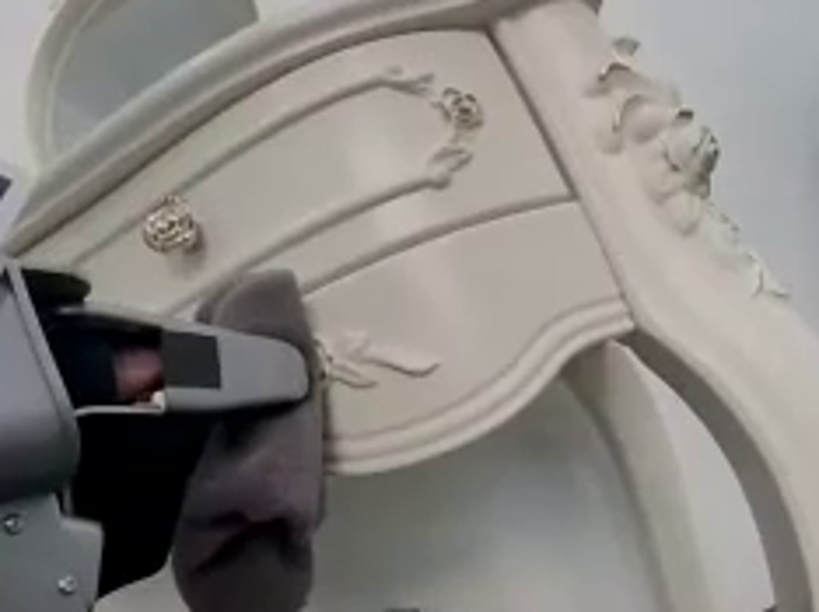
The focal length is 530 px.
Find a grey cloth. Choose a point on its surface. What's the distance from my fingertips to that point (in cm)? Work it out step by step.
Where the fingertips would meet: pixel (385, 606), depth ≈ 10.7 cm
Grey cloth: pixel (253, 498), depth ≈ 17.9 cm
Forward = object depth − fingertip depth = 17.9 − 10.7 = 7.2 cm
Right of the fingertips ≈ -5.1 cm
Down from the fingertips ≈ -0.3 cm
Total distance = √(forward² + right² + down²) = √(7.2² + (-5.1)² + (-0.3)²) = 8.8 cm
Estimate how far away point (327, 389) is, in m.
0.246
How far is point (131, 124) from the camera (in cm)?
27.0
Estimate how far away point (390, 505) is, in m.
0.676
